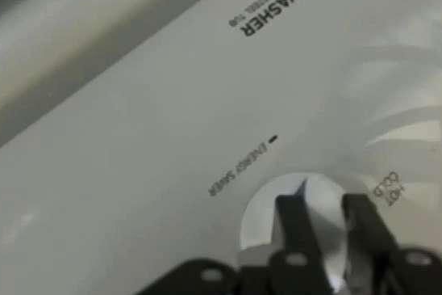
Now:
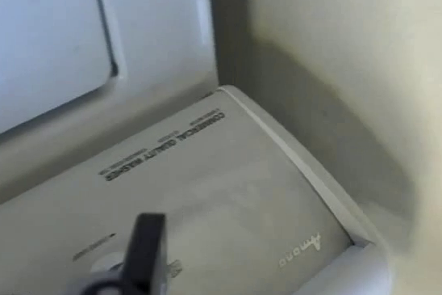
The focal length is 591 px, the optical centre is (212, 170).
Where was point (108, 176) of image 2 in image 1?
[246, 27]
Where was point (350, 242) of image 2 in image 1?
out of view
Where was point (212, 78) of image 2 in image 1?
out of view
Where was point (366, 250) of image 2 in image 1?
out of view
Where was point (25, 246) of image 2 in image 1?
[122, 177]
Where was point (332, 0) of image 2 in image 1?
out of view
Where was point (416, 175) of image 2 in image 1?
out of view
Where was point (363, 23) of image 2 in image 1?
out of view
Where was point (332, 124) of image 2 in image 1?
out of view
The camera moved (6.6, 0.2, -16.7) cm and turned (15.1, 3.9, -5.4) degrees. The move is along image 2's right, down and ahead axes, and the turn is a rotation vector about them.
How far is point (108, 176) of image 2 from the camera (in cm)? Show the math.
Match in image 1: (246, 27)
Lens distortion: small
Without the rotation = (246, 27) rotated by (-15.1, -3.9, 5.4) degrees = (211, 187)
Disparity in x = 211 - 108 = 103 px
Pixels from centre = 211 - 212 = -1 px
Depth = (focal length · move right - pixels from centre · move ahead) / disparity = (591 · 6.6 - (-1) · (-16.7)) / 103 = (3900.6 - 16.7) / 103 = 3883.9 / 103 = 37.7 cm
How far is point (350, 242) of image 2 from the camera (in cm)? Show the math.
Match in image 1: out of view, so can't triangulate
Depth by eye ≈ 40.6 cm
